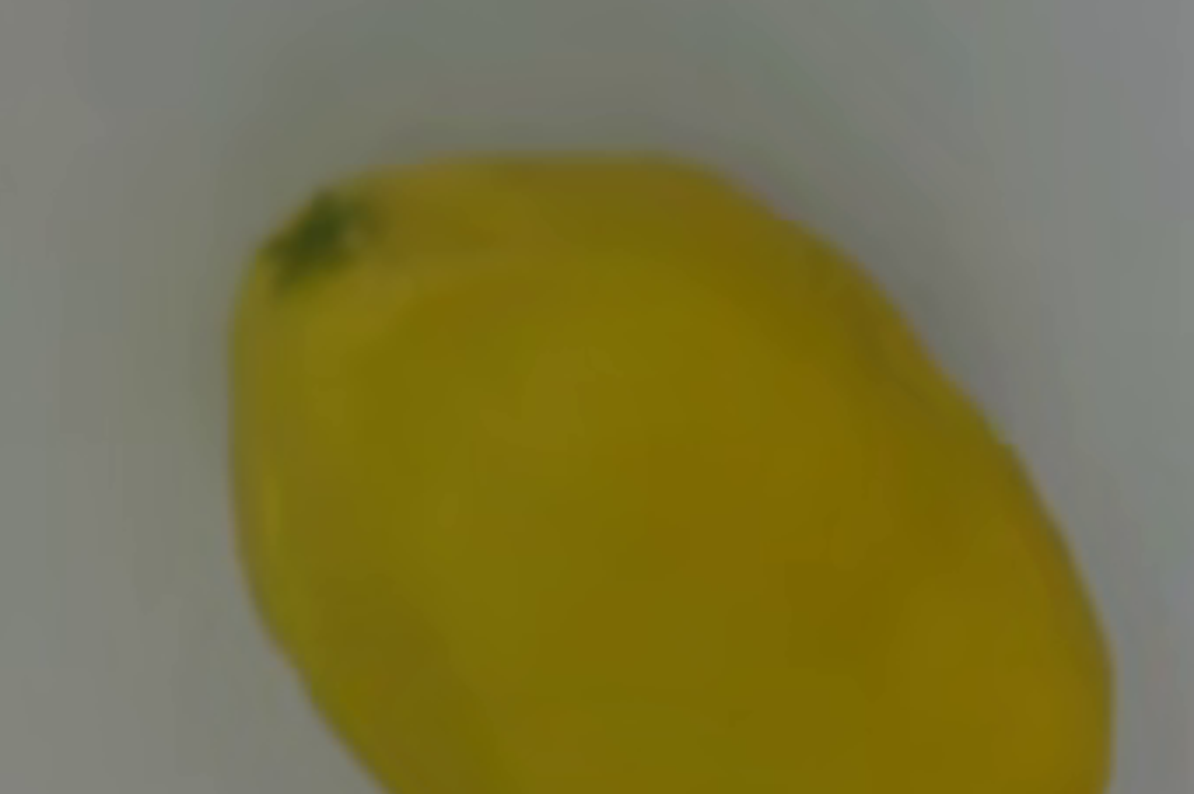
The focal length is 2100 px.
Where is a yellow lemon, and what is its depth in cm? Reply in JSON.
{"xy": [642, 547], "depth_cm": 16.4}
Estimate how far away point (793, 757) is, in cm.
17.1
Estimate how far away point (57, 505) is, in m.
0.21
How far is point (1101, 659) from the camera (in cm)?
19.4
